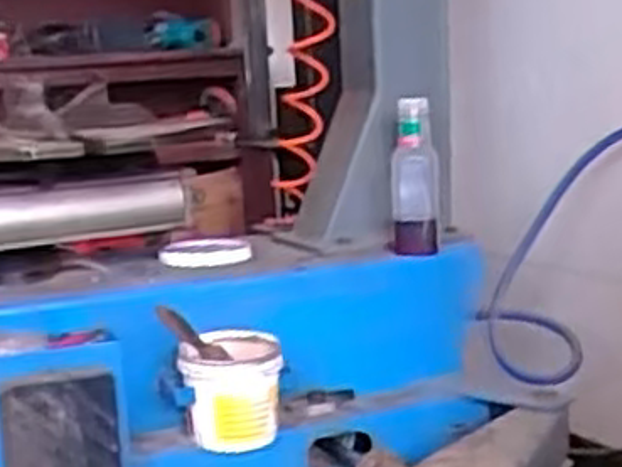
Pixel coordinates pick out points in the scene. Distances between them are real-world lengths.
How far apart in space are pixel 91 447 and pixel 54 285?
288 mm

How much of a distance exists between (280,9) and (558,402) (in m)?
1.13

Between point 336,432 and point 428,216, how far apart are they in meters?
0.33

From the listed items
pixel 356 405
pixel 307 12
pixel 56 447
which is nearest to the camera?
pixel 56 447

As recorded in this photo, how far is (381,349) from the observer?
61.04 inches

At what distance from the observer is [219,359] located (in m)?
1.31

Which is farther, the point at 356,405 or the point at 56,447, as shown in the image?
the point at 356,405

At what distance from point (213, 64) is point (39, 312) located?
114.8 cm

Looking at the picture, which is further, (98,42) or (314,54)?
(98,42)

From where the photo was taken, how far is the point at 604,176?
186.1 cm

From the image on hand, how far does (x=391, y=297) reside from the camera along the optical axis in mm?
1502

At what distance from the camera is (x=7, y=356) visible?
120.6cm

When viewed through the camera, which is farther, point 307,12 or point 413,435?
point 307,12

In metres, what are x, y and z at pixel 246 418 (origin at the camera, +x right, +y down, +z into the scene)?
(-0.075, 0.219, 1.317)

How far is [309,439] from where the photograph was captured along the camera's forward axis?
4.571 feet

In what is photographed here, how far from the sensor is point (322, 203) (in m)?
1.72

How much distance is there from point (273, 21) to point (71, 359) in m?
1.26

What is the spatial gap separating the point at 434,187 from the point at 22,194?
0.55m

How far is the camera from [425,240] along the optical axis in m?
1.59

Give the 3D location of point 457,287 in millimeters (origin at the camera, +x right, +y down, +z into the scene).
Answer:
(201, 75, 1541)

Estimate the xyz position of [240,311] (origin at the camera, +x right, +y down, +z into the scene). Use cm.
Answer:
(-9.0, 9.9, 142.9)

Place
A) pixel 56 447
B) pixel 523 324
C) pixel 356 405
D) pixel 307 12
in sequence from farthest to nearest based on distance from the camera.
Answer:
pixel 307 12 → pixel 523 324 → pixel 356 405 → pixel 56 447

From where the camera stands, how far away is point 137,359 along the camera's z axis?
1.37 m
